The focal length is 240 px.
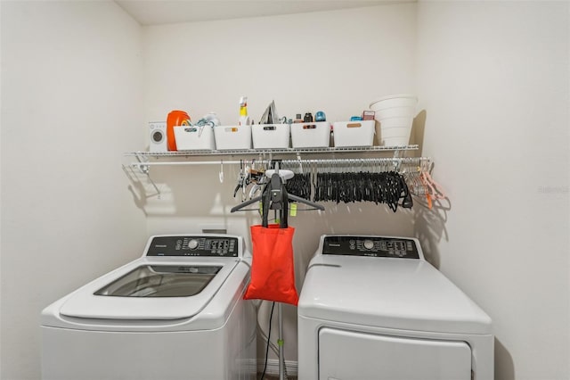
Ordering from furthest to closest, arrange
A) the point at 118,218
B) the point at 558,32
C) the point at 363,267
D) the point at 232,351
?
the point at 118,218 → the point at 363,267 → the point at 232,351 → the point at 558,32

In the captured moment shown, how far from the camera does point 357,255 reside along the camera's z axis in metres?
1.50

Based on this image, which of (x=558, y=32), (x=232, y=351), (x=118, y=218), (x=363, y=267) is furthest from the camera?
(x=118, y=218)

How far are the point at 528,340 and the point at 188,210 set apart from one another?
1941mm

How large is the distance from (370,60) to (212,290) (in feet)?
5.85

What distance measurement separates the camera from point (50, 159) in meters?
1.22

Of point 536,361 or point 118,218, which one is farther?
point 118,218

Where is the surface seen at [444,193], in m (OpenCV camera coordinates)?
(0.86, 0.02, 1.31)

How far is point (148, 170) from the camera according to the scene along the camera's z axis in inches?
73.7

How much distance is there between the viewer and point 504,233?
89 centimetres

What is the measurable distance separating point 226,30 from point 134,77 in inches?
30.6

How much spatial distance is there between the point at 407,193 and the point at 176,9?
1994 mm

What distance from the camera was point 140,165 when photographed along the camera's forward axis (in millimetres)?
1692

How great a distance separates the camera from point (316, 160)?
1.60 metres

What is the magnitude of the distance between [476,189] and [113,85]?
217cm

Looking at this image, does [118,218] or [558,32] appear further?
[118,218]

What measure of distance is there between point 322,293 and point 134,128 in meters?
1.78

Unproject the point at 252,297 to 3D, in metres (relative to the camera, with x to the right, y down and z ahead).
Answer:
(-0.16, 0.54, 1.22)

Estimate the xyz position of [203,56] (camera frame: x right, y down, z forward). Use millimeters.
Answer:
(-633, -1034, 1883)

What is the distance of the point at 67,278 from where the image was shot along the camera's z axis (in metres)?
1.29

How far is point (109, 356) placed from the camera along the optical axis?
924 mm

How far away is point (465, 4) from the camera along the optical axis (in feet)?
3.66

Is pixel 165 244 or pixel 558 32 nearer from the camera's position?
pixel 558 32
